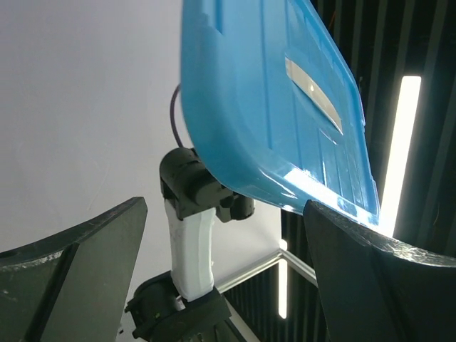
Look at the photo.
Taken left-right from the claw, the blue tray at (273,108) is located 0.04 meters right.
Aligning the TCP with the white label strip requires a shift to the right.
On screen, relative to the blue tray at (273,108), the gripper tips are lower.
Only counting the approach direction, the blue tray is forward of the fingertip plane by 0.09 meters.
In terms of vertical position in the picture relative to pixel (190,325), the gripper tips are further up.
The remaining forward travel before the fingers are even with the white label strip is 0.17 meters.
